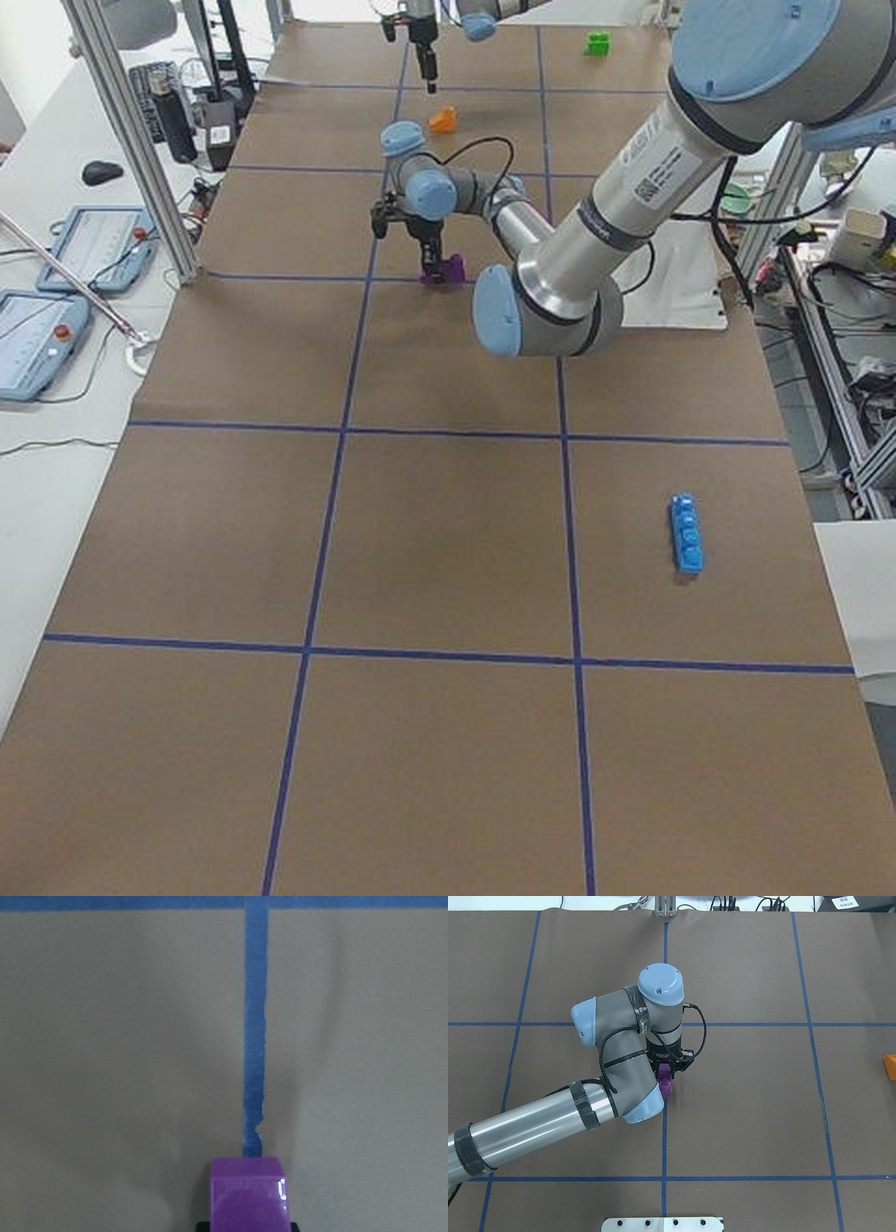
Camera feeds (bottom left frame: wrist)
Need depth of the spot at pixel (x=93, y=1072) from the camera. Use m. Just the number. 0.153
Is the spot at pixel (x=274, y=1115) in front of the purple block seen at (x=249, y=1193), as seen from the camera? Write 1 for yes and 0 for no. 0
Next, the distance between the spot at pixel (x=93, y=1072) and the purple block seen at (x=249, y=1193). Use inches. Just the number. 3.5
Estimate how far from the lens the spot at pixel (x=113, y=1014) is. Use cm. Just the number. 14.7
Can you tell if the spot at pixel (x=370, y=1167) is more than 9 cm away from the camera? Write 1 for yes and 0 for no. 1
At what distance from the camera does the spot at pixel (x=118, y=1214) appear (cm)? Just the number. 16.7
